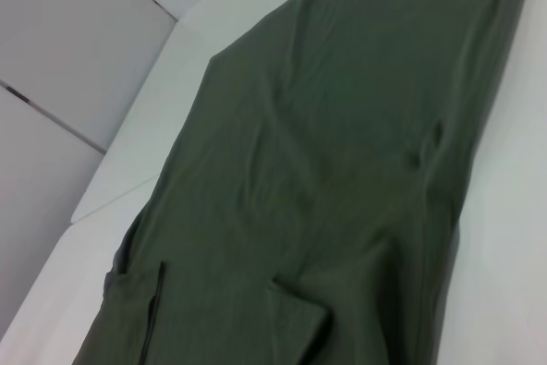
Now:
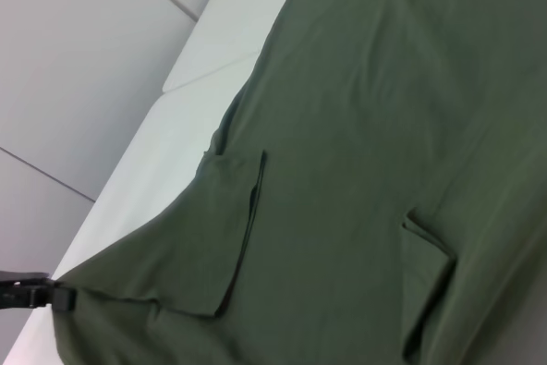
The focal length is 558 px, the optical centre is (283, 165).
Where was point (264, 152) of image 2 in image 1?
[163, 263]
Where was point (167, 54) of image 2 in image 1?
[75, 187]
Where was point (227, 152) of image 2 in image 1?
[131, 270]
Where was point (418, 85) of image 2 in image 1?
[289, 184]
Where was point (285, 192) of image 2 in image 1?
[181, 298]
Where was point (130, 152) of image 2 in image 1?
[36, 287]
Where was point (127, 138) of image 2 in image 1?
[34, 275]
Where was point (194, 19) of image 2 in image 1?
[102, 153]
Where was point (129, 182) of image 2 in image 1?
[34, 318]
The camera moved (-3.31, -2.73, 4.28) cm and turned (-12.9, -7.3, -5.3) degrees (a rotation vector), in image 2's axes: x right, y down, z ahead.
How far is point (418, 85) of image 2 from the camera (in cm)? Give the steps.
Same point in image 1: (289, 184)
Lens distortion: small
With the camera's turn undone = (289, 184) rotated by (12.9, 7.3, 5.3) degrees = (366, 60)
Shift in x = 366 - 418 = -52 px
Pixels from centre = 366 - 283 = 83 px
Depth = (focal length * move right - pixels from centre * move ahead) / shift = (558 * (-3.31) - 83 * 4.28) / (-52) = (-1846.98 - 355.24) / (-52) = -2202.22 / (-52) = 42.4 cm
